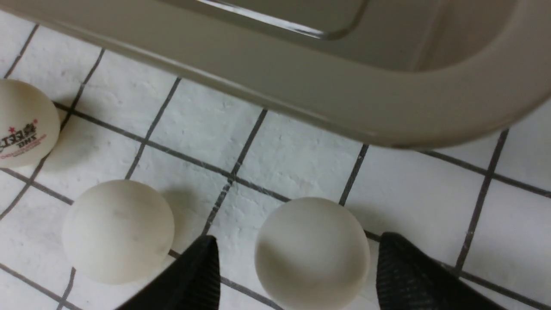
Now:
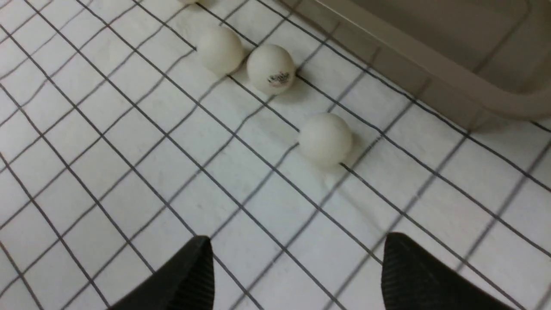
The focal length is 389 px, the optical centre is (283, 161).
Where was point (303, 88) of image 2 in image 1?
[85, 132]
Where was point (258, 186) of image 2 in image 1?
out of view
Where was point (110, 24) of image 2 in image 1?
out of view
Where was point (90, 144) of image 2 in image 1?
out of view
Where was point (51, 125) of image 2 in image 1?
out of view
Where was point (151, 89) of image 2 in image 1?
out of view
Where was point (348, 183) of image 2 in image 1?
hidden
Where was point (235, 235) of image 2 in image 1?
out of view
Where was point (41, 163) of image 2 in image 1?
out of view
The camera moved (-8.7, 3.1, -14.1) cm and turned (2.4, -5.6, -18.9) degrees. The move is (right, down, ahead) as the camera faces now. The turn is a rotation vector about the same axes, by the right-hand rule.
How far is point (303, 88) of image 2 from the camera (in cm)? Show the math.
In image 1: (85, 132)
Lens distortion: small
Corrected for the turn = (85, 132) rotated by (-2.4, 5.6, 18.9) degrees = (147, 95)
Parallax in x = 147 - 303 = -156 px
Pixels from centre = 147 - 283 = -136 px
Depth = (focal length * move right - pixels from centre * move ahead) / parallax = (389 * (-8.7) - (-136) * (-14.1)) / (-156) = (-3384.3 - 1917.6) / (-156) = -5301.9 / (-156) = 34.0 cm
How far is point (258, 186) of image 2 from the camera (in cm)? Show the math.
In image 1: out of view, so can't triangulate
Estimated depth ~ 31.6 cm
